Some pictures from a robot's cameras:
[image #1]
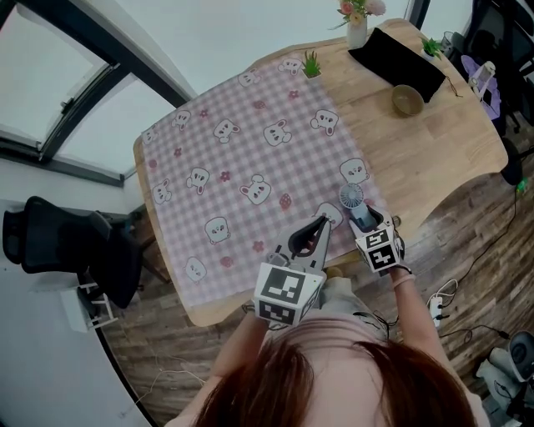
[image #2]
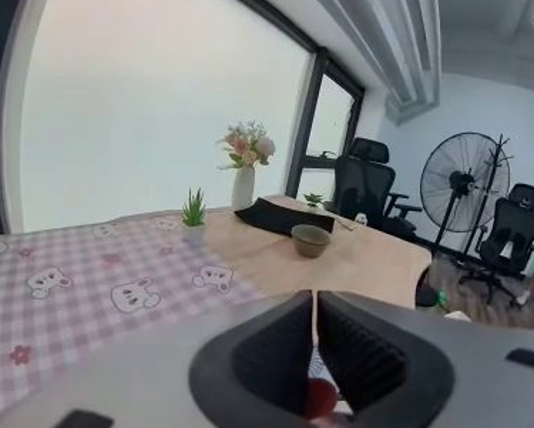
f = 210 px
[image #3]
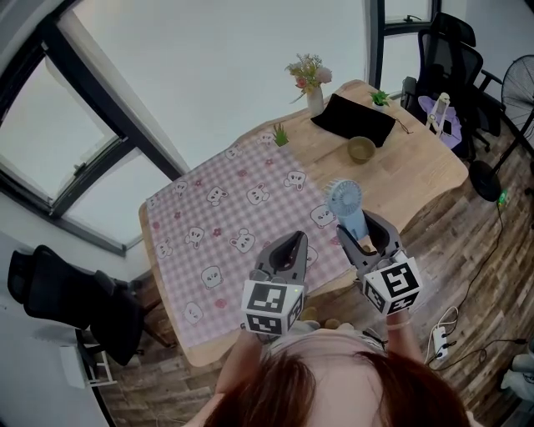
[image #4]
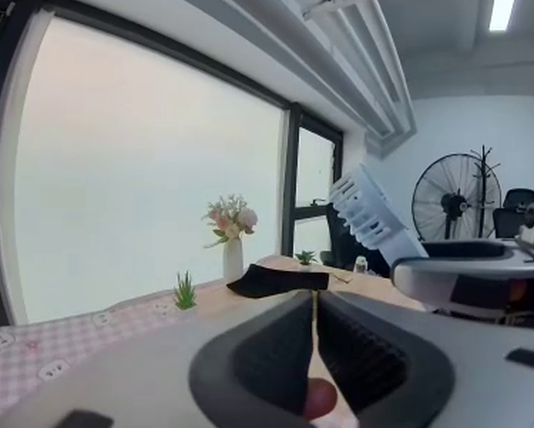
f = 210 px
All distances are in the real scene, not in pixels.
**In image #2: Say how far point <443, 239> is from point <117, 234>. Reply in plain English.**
Just about 132.1 in.

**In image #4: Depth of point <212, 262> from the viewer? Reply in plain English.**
The depth is 52.5 in.

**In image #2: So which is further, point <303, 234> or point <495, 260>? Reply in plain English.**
point <495, 260>

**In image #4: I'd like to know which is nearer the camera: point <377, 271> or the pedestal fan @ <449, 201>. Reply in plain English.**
The pedestal fan @ <449, 201> is closest.

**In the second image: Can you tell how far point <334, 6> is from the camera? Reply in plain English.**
It's about 33.4 in away.

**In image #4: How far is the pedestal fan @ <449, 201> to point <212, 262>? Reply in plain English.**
Just about 68.2 in.

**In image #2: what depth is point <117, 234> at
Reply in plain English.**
21.0 in.

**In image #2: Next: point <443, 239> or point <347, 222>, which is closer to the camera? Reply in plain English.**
Point <347, 222>, I think.

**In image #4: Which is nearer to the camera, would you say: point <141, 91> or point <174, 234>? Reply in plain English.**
That's point <141, 91>.

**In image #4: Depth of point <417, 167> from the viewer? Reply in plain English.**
Approximately 97.3 in.

